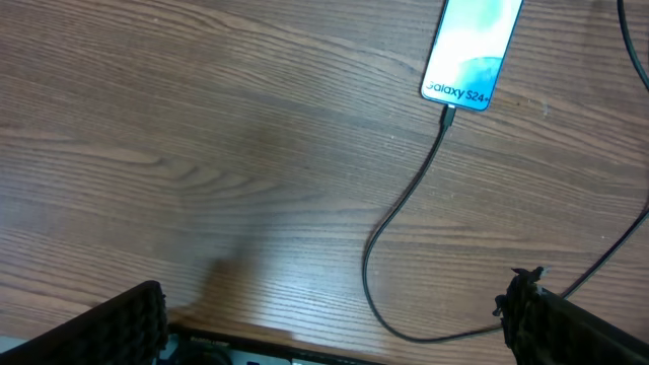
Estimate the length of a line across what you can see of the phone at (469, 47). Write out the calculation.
Real size ~ 7.4 cm
Opposite edges: (436, 38), (503, 58)
Size in the image = sqrt((503 - 436)**2 + (58 - 38)**2) = 70 px
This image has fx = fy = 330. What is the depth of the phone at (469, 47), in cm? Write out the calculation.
Distance from the camera = focal length * real size / size in the image = 330 * 7.4 / 70 = 34.9 cm
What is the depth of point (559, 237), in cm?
39.3
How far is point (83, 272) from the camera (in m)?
0.391
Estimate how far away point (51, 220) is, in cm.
37.5
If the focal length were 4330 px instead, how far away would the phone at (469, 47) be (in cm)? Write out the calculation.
Distance from the camera = focal length * real size / size in the image = 4330 * 7.4 / 70 = 457.7 cm
